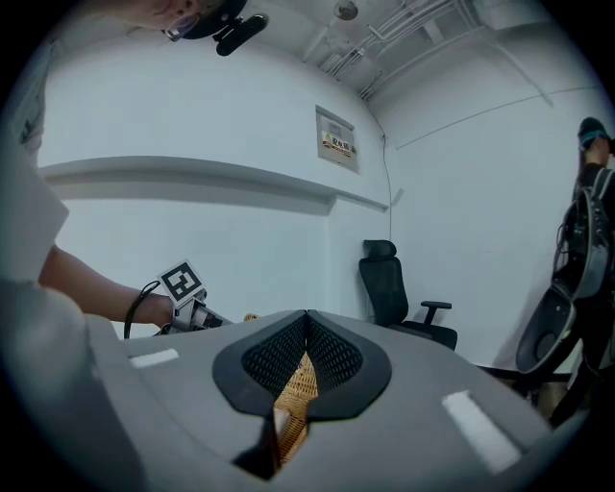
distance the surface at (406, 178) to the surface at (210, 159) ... 155 cm.
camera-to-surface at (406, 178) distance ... 117 cm.
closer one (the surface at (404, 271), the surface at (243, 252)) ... The surface at (243, 252).
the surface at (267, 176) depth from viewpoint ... 73 cm.
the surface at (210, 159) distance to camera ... 53 cm.
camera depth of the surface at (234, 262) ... 71 cm.
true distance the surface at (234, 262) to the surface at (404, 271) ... 141 cm.
